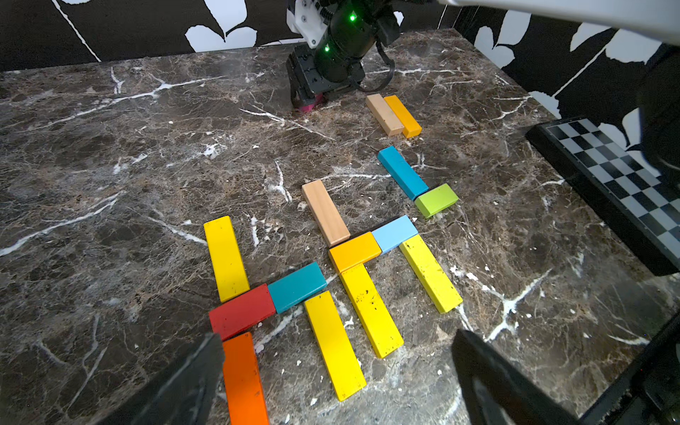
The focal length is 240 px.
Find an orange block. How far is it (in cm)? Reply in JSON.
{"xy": [242, 370], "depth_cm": 21.9}
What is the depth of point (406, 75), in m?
0.531
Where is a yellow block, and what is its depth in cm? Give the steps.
Position in the image: (341, 360)
Endpoints: (321, 350), (349, 340)
Size in pixels = √((349 - 321)² + (350 - 340)²) = 30 px
Real size ≈ 2.9 cm
Depth = focal length · real size / size in pixels = 240 · 2.9 / 30 = 23.2 cm
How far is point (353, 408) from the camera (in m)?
0.228
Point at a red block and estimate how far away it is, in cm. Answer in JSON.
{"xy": [249, 309], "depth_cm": 24.3}
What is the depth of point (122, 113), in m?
0.363
